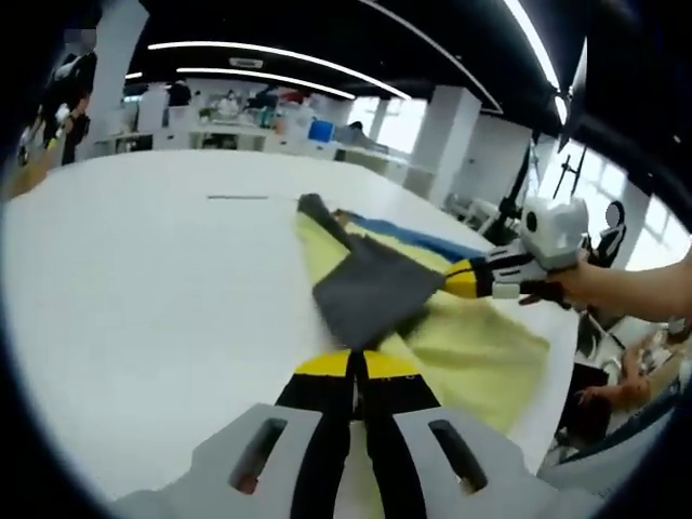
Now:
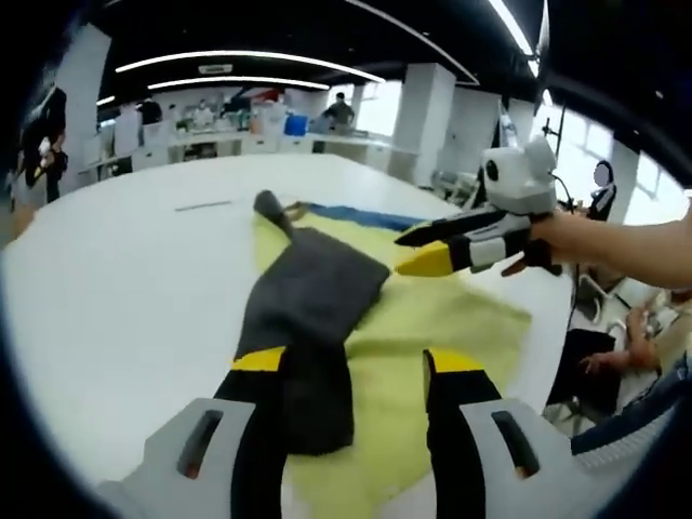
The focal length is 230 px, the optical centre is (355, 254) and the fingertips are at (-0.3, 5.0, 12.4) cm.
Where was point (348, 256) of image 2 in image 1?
[408, 271]
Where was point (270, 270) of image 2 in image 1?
[332, 274]
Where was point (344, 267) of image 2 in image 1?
[402, 280]
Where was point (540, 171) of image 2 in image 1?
[573, 232]
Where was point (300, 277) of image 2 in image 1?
[360, 284]
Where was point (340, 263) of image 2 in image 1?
[398, 276]
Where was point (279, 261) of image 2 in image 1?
[340, 266]
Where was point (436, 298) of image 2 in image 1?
[468, 318]
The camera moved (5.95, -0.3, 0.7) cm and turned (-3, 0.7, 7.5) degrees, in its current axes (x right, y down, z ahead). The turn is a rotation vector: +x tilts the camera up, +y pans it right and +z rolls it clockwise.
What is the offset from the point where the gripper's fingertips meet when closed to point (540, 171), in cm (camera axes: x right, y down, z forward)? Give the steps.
In image 1: (573, 232)
Lens distortion: too large to triangulate
Depth by eye ≈ 15.2 cm
Right of the camera ≈ 17.3 cm
Down from the camera ≈ -7.8 cm
Offset = (right, down, depth) - fingertips = (17.3, -7.8, 15.2) - (-0.3, 5.0, 12.4) = (17.6, -12.8, 2.8) cm
Would the fingertips close on that exact spot? no
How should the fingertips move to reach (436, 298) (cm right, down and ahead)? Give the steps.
In image 1: (468, 318)
Lens distortion: too large to triangulate
Depth by eye ≈ 26.4 cm
Right of the camera ≈ 9.8 cm
Down from the camera ≈ 5.4 cm
Offset = (right, down, depth) - fingertips = (9.8, 5.4, 26.4) - (-0.3, 5.0, 12.4) = (10.1, 0.4, 14.0) cm
Would the fingertips close on that exact spot? no
